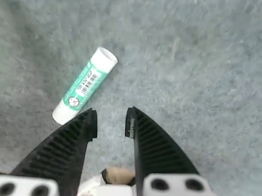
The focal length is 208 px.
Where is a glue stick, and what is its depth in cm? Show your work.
Location: (85, 85)
Edges: (75, 81), (92, 93)
Size in pixels = √((92 - 75)² + (93 - 81)²) = 21 px
Physical size ≈ 1.9 cm
Depth = focal length × physical size / size in pixels = 208 × 1.9 / 21 = 18.8 cm
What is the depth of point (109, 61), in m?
0.172
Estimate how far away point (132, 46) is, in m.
0.176
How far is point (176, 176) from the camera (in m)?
0.079
